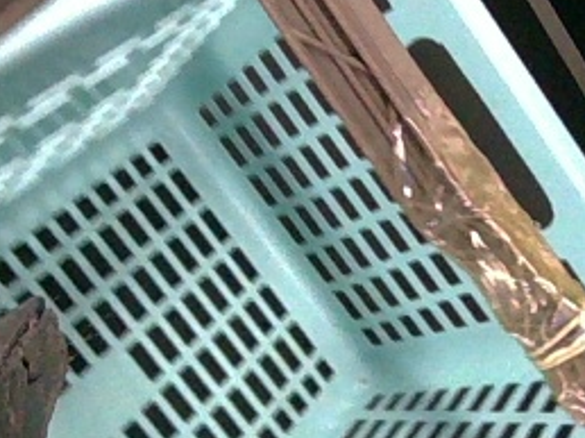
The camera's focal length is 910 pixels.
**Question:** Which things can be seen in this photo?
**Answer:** A light teal plastic basket, a long brown piece partly wrapped in shiny clear material, a pale plastic chain, and a dark rough object at the left edge.

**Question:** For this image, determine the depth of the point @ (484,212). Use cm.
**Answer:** Roughly 17.7 centimeters.

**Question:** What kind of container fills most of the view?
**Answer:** A plastic basket with slotted sides

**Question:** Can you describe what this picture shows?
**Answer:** It is a close view into a pale blue-green basket full of rectangular holes, with a long brown item with a glossy wrapping crossing the upper right, a chain at the upper left and a dark, rough-looking object at the lower left.

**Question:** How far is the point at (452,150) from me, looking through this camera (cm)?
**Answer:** Roughly 17.7 centimeters.

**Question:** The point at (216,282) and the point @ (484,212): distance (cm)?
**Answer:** Roughly 35.2 centimeters.

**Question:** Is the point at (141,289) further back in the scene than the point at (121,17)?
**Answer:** Yep.

